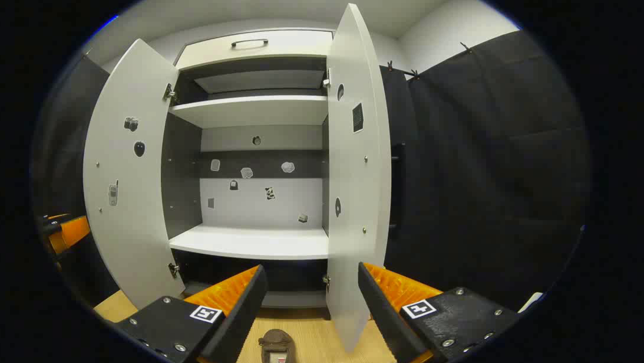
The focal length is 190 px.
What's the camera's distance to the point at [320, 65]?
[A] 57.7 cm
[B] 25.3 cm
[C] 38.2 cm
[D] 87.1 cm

[A]

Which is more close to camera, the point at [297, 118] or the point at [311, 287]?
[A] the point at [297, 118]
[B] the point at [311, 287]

[B]

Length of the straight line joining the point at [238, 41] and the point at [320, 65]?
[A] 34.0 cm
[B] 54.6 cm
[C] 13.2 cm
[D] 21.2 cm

[A]

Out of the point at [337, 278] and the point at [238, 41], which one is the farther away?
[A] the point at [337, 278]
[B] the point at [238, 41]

[B]

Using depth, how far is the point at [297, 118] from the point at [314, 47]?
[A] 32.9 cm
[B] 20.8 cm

[A]

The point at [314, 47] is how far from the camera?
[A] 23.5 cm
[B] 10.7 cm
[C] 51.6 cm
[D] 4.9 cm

[C]

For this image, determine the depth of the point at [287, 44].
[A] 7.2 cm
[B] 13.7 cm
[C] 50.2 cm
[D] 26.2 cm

[C]

